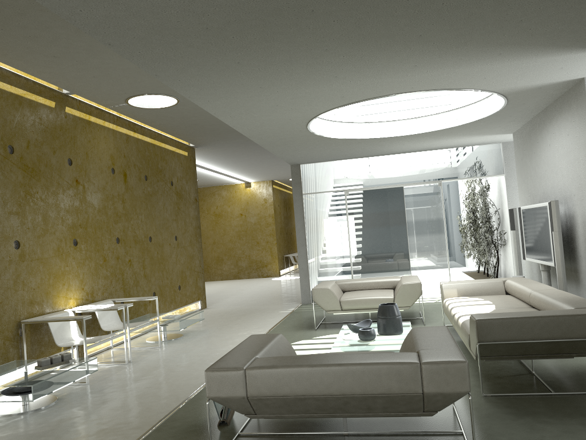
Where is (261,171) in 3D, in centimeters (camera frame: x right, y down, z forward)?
(-93, -143, 1483)

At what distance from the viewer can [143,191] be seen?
8.15m

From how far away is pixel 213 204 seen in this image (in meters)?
17.7

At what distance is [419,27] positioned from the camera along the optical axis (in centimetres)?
359

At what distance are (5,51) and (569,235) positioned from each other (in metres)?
6.48

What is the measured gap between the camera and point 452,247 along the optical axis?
15157 millimetres

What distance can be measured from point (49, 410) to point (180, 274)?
500cm

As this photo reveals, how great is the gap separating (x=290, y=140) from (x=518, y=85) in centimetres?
316

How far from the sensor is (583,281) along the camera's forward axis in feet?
18.9

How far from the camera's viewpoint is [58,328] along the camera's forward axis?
5455 mm

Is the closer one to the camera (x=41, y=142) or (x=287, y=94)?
(x=287, y=94)

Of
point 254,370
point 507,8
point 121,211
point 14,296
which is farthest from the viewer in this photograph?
point 121,211

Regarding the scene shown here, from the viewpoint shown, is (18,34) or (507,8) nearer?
(507,8)

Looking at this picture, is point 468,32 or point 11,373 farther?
point 11,373

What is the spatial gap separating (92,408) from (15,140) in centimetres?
298

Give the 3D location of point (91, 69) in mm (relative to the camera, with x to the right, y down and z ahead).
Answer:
(-2208, -1644, 5554)

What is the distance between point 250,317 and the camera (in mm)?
8658

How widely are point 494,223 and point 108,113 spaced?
762 cm

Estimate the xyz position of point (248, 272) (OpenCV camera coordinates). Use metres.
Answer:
(-1.54, 1.81, 17.40)

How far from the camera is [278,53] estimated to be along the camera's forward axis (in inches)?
153

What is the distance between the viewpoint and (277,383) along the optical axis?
2.86m

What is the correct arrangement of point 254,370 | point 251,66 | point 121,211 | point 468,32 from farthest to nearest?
point 121,211 → point 251,66 → point 468,32 → point 254,370

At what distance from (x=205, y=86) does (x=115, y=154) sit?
11.1 ft
